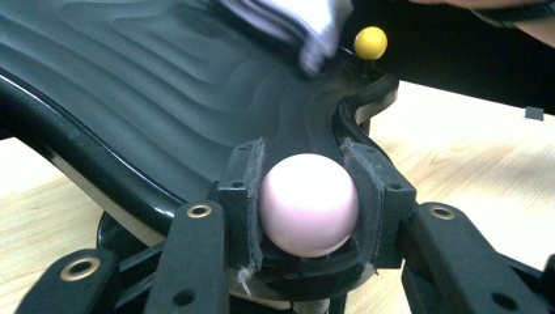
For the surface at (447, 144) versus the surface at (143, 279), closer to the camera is the surface at (143, 279).
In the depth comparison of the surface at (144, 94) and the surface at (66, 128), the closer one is the surface at (66, 128).
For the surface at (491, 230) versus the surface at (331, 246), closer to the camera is the surface at (331, 246).
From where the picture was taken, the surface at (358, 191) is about 9.5 cm away.
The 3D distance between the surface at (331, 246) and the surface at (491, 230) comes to 22.9 cm.
